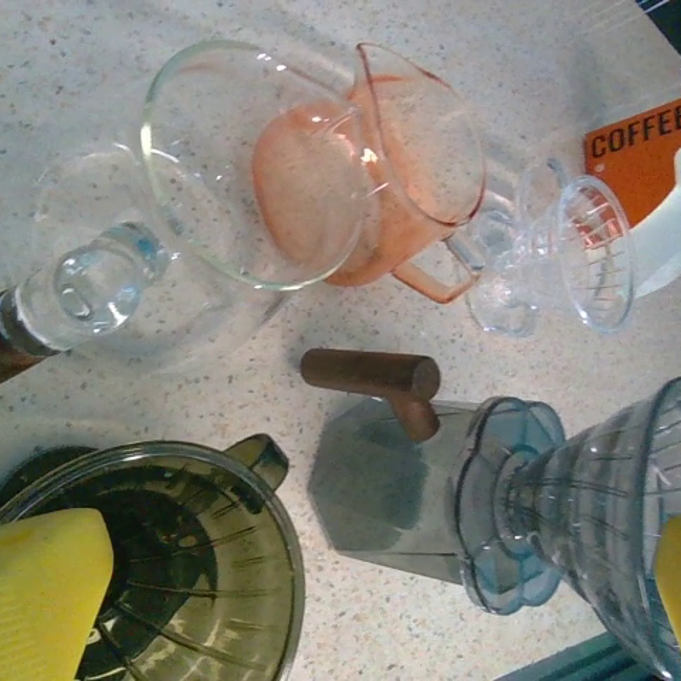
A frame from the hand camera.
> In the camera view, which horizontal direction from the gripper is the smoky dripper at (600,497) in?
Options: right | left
right
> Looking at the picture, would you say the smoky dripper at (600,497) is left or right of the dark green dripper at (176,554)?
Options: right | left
right
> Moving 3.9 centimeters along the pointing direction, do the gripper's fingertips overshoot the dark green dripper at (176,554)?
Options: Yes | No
No
